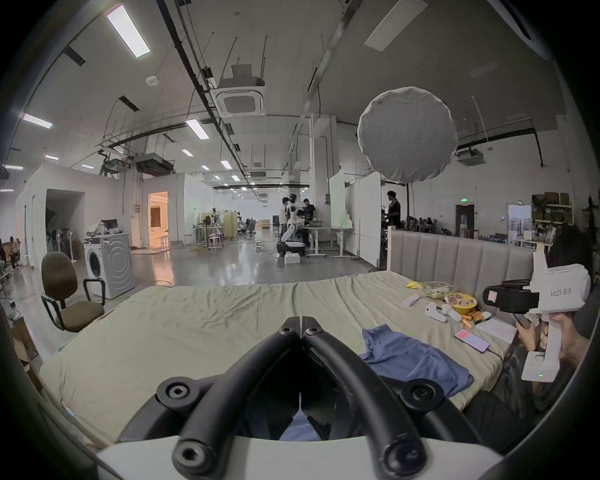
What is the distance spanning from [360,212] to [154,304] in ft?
12.307

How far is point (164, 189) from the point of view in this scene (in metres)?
5.640

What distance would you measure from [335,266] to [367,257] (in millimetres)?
678

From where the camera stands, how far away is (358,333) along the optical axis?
2.020 feet

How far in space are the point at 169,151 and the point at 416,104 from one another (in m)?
8.255

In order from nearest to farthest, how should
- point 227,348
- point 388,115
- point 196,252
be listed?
point 227,348
point 388,115
point 196,252

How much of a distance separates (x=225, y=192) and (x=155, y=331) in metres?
7.541

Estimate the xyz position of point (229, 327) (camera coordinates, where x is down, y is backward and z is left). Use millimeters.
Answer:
(363, -647, 296)

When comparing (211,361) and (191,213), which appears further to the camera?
(191,213)

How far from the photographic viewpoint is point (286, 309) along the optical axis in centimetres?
83.9

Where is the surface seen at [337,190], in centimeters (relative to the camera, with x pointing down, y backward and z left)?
(-130.8, -445.0, -96.9)

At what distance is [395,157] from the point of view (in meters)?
1.212

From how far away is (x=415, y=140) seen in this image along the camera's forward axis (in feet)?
3.391

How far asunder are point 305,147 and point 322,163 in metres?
1.587

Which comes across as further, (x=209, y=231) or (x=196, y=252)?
(x=209, y=231)

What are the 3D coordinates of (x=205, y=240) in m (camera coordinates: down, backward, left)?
(0.001, -5.849, 3.418)

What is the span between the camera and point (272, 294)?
1014 millimetres

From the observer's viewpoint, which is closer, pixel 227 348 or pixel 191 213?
pixel 227 348

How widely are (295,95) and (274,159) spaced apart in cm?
348.9

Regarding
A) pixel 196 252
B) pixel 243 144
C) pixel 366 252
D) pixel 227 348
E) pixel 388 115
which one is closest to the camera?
pixel 227 348

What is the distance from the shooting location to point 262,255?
4.678 meters

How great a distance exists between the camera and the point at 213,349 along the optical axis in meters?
0.503

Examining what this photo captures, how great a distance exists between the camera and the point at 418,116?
0.885 m
